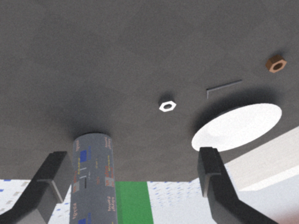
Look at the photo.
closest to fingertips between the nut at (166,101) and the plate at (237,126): the nut
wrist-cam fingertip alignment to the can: 6.9 cm left / 12.6 cm down
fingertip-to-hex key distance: 18.8 cm
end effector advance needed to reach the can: 8.2 cm
